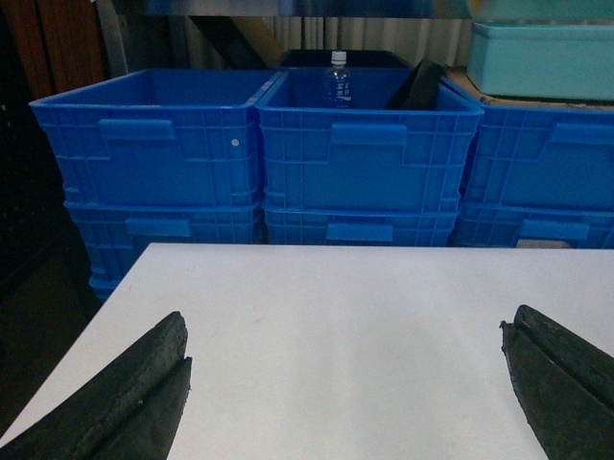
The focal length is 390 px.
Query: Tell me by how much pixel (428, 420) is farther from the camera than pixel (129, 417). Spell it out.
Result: twenty-eight centimetres
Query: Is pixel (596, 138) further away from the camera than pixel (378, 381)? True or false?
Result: true
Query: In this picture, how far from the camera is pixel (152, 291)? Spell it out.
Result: fifty-one centimetres
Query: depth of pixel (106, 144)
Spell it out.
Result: fifty-five centimetres
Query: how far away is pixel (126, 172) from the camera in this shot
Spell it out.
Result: fifty-seven centimetres
